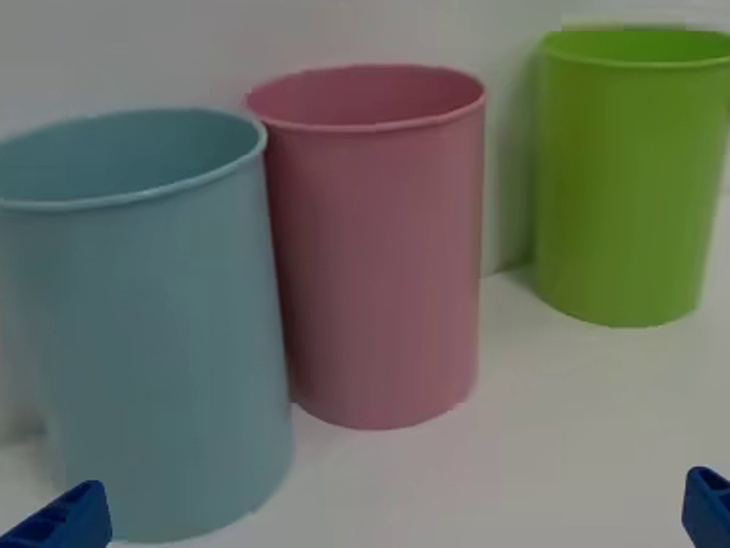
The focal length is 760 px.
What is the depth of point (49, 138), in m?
0.461
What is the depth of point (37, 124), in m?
0.481
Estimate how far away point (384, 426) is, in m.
0.540
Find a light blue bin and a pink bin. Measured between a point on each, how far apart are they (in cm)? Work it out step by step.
Light blue bin: pixel (134, 318), depth ≈ 37.9 cm
Pink bin: pixel (378, 243), depth ≈ 47.0 cm
Offset in the image plane ≈ 12.6 cm
Depth offset = 47.0 − 37.9 = 9.1 cm
Distance = √(offset in the image plane² + depth offset²) = √(12.6² + 9.1²) = 15.5 cm
